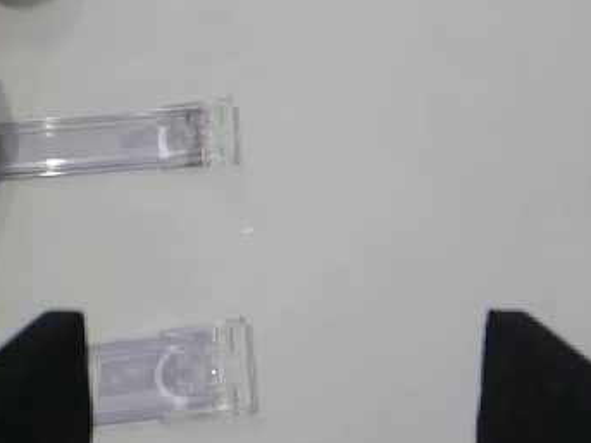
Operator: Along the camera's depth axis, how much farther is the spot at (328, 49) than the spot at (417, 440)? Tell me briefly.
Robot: The gap is 5.0 in.
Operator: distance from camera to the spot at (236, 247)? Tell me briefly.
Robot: 14.1 in or so.
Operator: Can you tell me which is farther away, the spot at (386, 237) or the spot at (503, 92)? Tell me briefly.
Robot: That would be the spot at (503, 92).
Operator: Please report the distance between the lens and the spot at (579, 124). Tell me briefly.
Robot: It's 16.0 in away.
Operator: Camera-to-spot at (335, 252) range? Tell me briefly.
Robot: Its depth is about 14.0 in.
